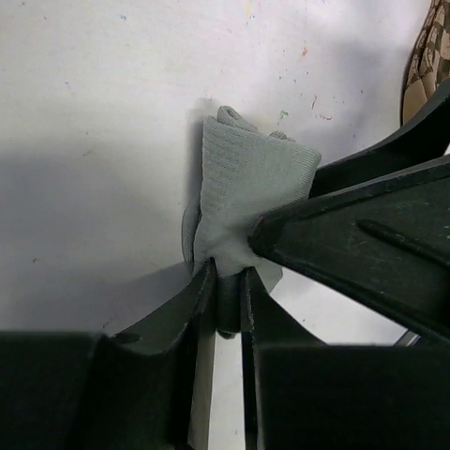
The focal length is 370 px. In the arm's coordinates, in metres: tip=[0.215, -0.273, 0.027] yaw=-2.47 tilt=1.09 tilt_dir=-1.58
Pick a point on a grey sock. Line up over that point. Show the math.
Grey sock: at (256, 173)
Going straight down, the gripper lands at: (230, 271)
Error right in the image ≈ 0.004 m
Error up in the image ≈ 0.039 m
Image right, in the arm's axes = (cos(yaw), sin(yaw)) = (cos(-2.47), sin(-2.47)) = (-0.783, -0.622)
Image up, in the arm's axes = (-sin(yaw), cos(yaw)) = (0.622, -0.783)
Move = error right × image right + error up × image up = 0.004 × (-0.783, -0.622) + 0.039 × (0.622, -0.783) = (0.021, -0.033) m
New position = tip + move = (0.215, -0.273) + (0.021, -0.033) = (0.236, -0.306) m
Distance to move = √(0.021² + (-0.033)²) = 0.039 m
Already lined up (within 0.02 m)? 0.039 ≥ 0.02, so no
